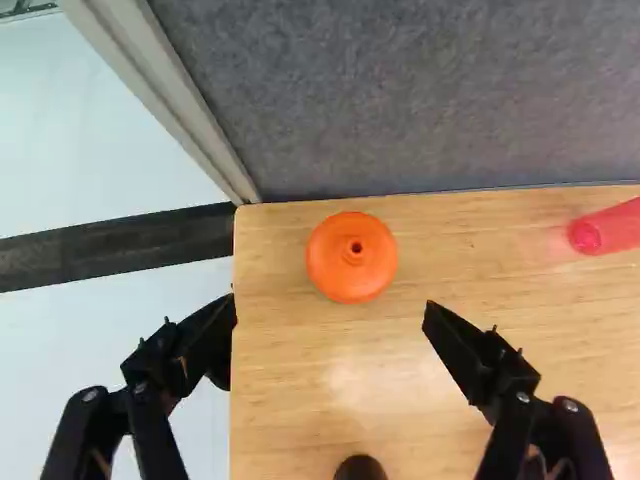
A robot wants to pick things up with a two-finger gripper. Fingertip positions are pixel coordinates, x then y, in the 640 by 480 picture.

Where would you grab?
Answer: [[300, 230], [400, 289]]

